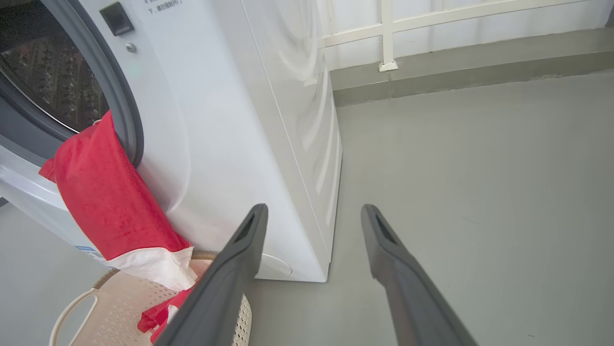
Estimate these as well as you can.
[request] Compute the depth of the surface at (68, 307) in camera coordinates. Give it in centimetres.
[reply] Roughly 37 cm.
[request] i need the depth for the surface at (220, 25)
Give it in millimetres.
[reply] It's roughly 166 mm from the lens.
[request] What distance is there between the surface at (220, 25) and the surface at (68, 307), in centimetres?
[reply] Approximately 49 cm.
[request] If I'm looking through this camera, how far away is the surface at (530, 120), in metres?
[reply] Roughly 0.63 m.
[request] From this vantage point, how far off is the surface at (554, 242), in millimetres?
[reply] The depth is 391 mm.
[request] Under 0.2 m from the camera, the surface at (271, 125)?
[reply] No.
